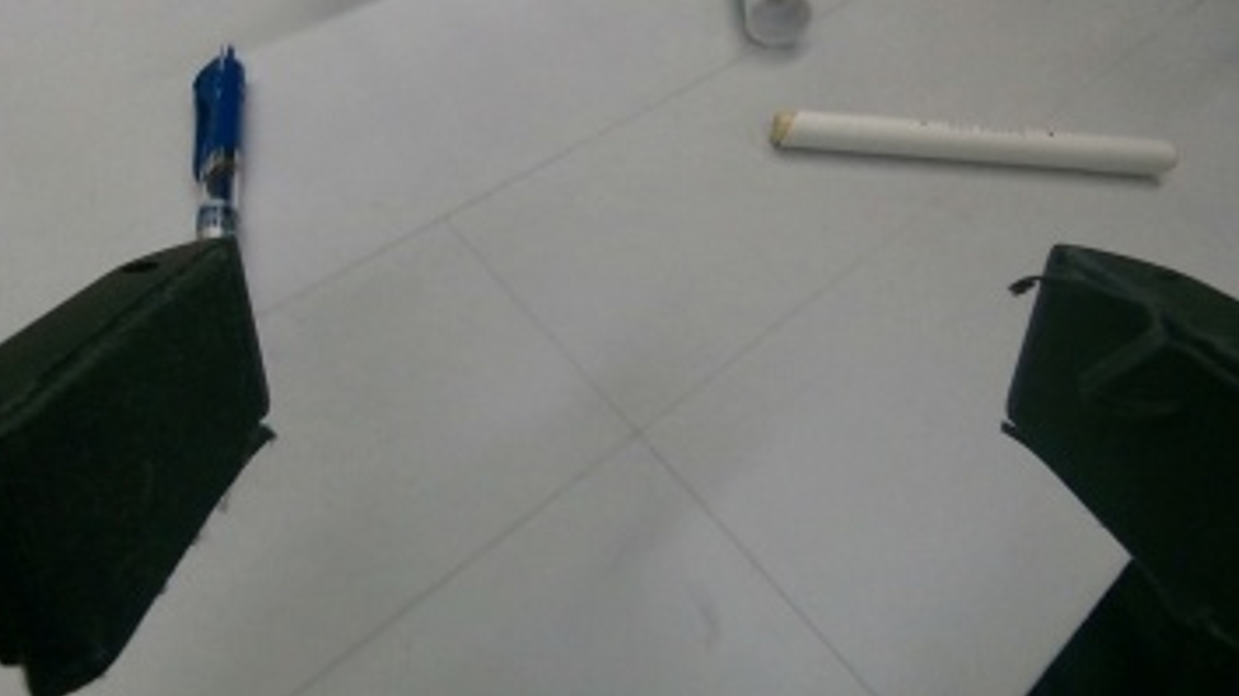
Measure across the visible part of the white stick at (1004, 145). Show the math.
Real size ≈ 14.7 cm
Edges: (775, 128), (1176, 158)
Size in the image = √((1176 − 775)² + (158 − 128)²) = 402 px
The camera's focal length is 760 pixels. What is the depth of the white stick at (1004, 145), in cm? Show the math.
Depth = focal length × real size ÷ size in the image = 760 × 14.7 ÷ 402 = 27.8 cm
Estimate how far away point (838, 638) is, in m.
0.182
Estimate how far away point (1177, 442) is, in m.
0.067
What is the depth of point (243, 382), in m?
0.086
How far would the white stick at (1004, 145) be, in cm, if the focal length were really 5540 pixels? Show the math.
Depth = focal length × real size ÷ size in the image = 5540 × 14.7 ÷ 402 = 202.6 cm
